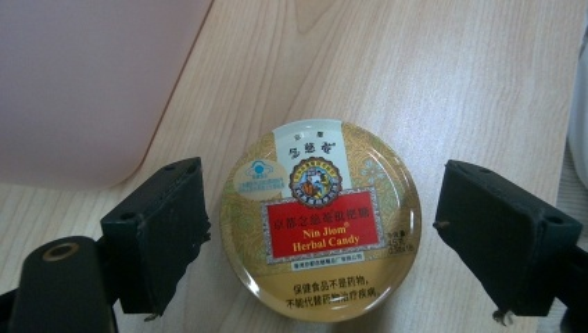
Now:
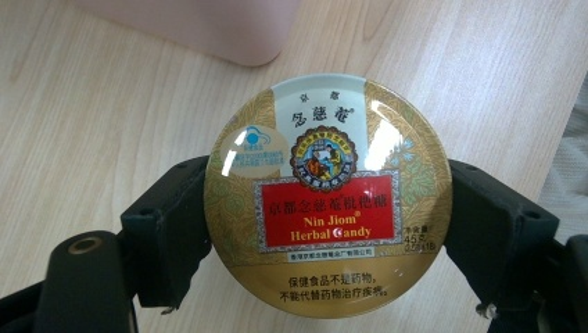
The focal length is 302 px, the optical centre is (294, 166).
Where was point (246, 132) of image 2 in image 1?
moved
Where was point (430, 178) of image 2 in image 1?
moved
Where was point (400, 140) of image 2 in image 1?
moved
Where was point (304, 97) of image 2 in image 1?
moved
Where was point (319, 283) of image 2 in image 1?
moved
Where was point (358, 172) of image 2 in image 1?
moved
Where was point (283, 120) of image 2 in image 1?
moved
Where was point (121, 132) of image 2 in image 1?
out of view
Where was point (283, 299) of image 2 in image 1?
moved
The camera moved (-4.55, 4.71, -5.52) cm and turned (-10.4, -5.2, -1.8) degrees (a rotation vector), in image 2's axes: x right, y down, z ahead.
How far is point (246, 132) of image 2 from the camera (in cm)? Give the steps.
In image 1: it moved, so can't triangulate
Depth by eye ≈ 8.2 cm
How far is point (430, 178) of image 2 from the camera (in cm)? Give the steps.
In image 1: it moved, so can't triangulate
Depth by eye ≈ 8.2 cm
